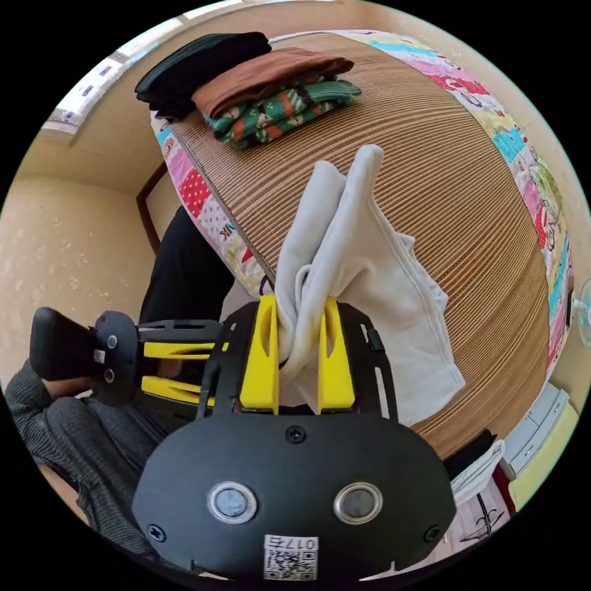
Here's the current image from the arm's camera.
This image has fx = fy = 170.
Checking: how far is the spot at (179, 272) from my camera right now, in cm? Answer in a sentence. I'd say 27 centimeters.
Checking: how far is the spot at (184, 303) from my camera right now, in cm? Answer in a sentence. I'd say 27 centimeters.
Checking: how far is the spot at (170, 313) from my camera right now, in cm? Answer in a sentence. I'd say 26 centimeters.
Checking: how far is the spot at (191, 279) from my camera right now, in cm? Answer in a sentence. I'd say 27 centimeters.
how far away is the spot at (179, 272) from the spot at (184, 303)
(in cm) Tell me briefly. Somewhere around 6 centimeters.
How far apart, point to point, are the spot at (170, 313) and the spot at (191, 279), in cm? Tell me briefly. 7 centimeters
